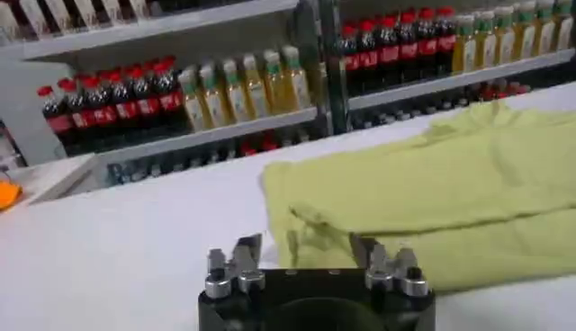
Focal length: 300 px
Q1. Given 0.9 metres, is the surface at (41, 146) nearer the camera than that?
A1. no

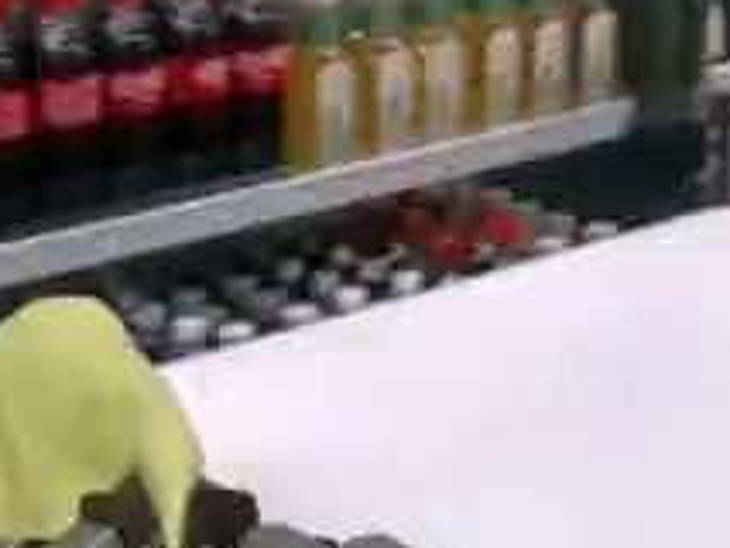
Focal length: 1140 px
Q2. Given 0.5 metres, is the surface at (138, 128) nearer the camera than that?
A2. no

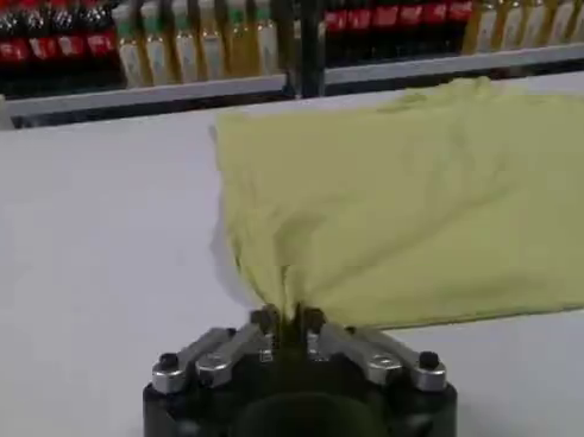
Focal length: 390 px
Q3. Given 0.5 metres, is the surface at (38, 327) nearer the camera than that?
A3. yes

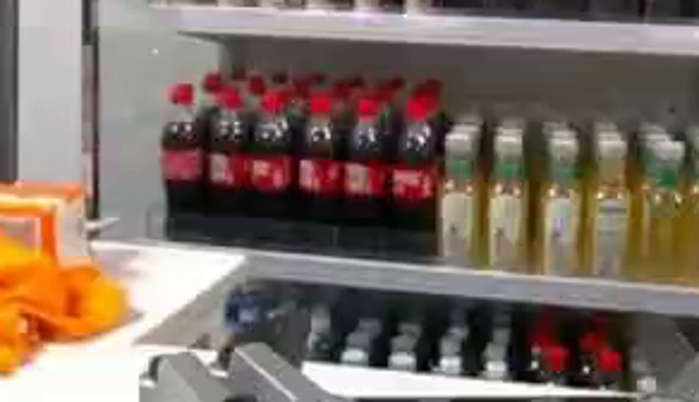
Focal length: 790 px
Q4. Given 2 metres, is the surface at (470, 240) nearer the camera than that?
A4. yes

